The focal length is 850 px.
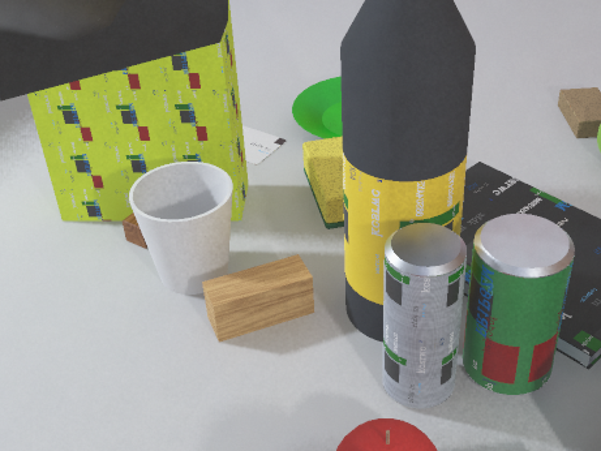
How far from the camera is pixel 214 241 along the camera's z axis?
689 millimetres

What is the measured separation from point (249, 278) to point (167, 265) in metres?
0.073

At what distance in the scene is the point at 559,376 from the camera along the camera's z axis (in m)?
0.630

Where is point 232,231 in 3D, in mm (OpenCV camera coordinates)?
(-62, 5, 787)

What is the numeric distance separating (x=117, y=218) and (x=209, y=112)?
0.495ft

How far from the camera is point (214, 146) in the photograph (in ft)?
2.453

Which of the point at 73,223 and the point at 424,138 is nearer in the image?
the point at 424,138

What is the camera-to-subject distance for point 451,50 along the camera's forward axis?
20.64 inches

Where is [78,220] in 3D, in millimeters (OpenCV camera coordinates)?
(-209, -4, 809)

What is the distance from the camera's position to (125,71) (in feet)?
2.320

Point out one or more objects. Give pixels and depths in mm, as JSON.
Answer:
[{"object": "can", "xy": [423, 313], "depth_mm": 550}, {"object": "bottle", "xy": [402, 112], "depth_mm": 536}, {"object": "box", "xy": [583, 110], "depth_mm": 886}]

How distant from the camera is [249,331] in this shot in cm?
68.1

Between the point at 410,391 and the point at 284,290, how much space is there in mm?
132

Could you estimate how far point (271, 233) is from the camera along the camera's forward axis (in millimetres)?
781

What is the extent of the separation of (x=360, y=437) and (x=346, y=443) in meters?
0.011

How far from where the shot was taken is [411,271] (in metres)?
0.533
